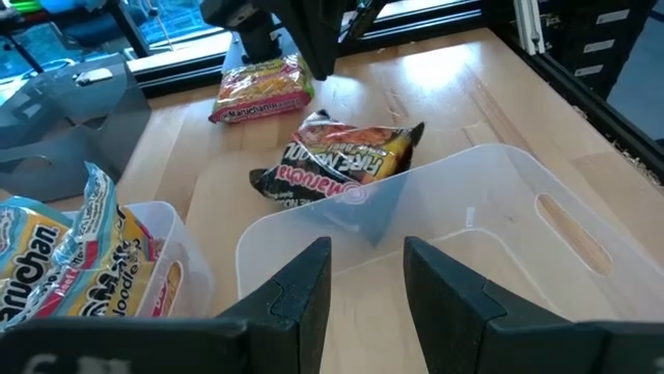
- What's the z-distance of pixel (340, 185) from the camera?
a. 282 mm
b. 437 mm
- a. 282 mm
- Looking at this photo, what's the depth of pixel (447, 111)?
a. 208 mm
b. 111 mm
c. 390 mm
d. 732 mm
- c. 390 mm
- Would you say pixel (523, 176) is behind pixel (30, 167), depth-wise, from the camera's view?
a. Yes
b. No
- b. No
